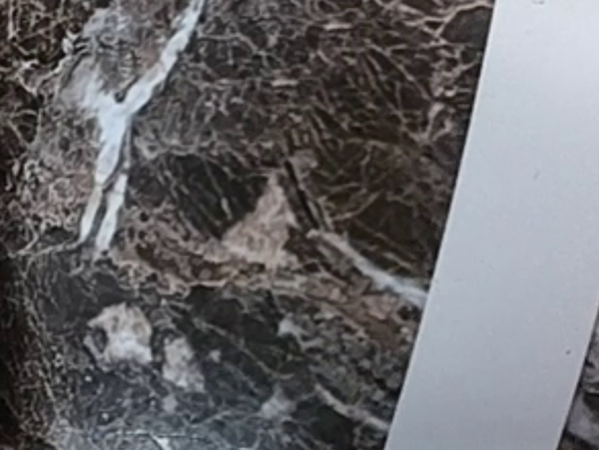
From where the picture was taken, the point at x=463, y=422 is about 101mm away.
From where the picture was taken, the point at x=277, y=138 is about 118mm away.
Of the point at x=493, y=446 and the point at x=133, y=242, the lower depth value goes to the point at x=493, y=446.
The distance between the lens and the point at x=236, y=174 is 121mm.
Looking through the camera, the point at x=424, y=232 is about 106mm away.
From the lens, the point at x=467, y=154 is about 104mm away.
